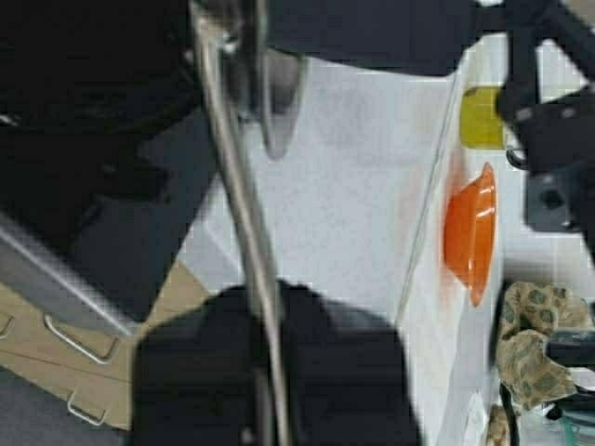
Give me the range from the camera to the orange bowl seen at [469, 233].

Maybe 75 cm.

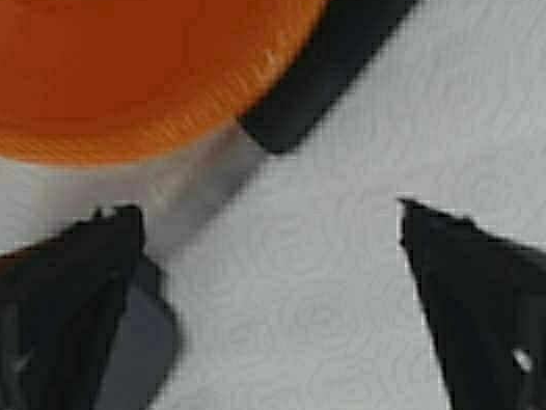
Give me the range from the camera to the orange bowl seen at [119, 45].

Maybe 22 cm.

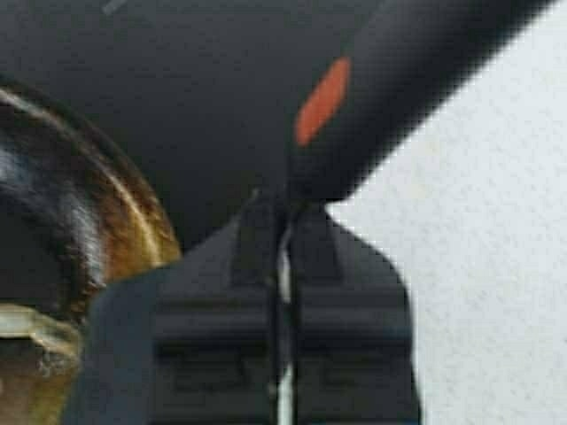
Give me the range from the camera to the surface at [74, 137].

Maybe 23 cm.

